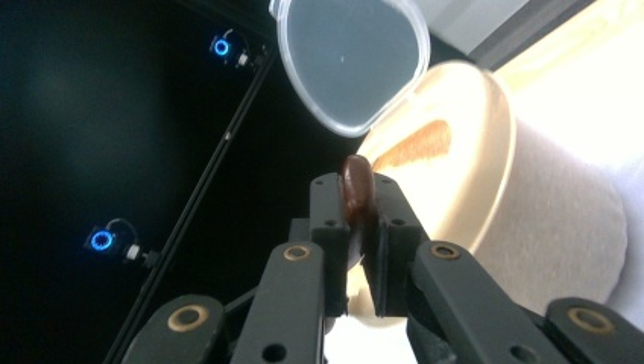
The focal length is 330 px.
[request] distance from camera to the bin located at x=486, y=228?
[reply] 0.160 meters
[request] How much deeper does the surface at x=216, y=153 sit in the image than the surface at x=503, y=240?
[reply] 1.122 meters
[request] depth from camera for the surface at x=234, y=82
[reply] 1.418 meters
[request] The surface at x=252, y=163 vs the surface at x=503, y=308: is the first one nearer the camera? True or false?
[reply] false
[request] Depth estimate for the surface at x=620, y=226, please.
[reply] 0.201 meters
[request] What distance is the surface at x=290, y=150 from the camera at?
[reply] 1.427 meters
[request] What's the as-the-crow-flies distance from the surface at x=234, y=82 to the bin located at x=486, y=228?
[reply] 1.410 meters
